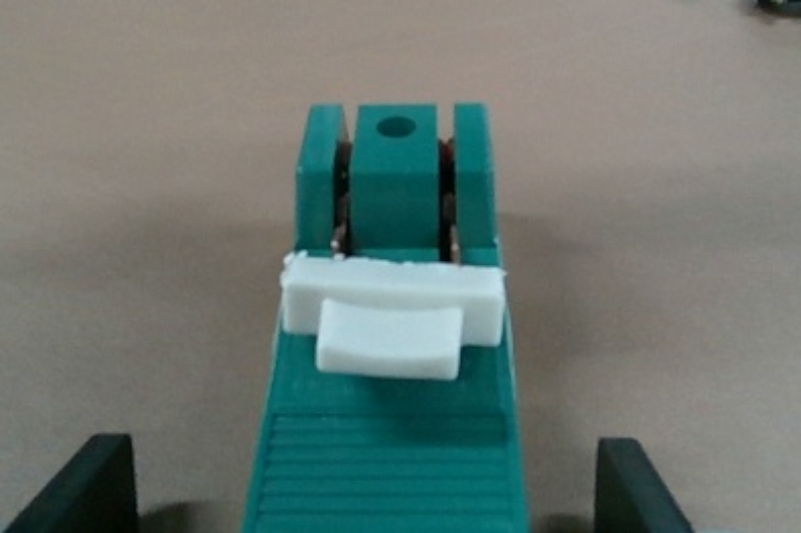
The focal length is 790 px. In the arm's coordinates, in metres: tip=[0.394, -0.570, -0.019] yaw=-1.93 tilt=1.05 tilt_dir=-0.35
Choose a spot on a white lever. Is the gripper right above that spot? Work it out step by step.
White lever: pixel (390, 337)
Going straight down, the gripper lands at: (364, 483)
Error right in the picture ≈ 0.008 m
Error up in the picture ≈ -0.011 m (as if seen from straight overhead; perspective puts the point's pixel above the landing spot)
Picture right, in the arm's axes = (cos(yaw), sin(yaw)) = (cos(-1.93), sin(-1.93)) = (-0.352, -0.936)
Picture up, in the arm's axes = (-sin(yaw), cos(yaw)) = (0.936, -0.352)
Move = error right * picture right + error up * picture up = 0.008 * (-0.352, -0.936) + (-0.011) * (0.936, -0.352) = (-0.013, -0.004) m
Goal = tip + move = (0.394, -0.570) + (-0.013, -0.004) = (0.381, -0.574) m
Distance to move = sqrt((-0.013)^2 + (-0.004)^2) = 0.014 m
Lined up (within 0.02 m)? 0.014 < 0.02, so yes
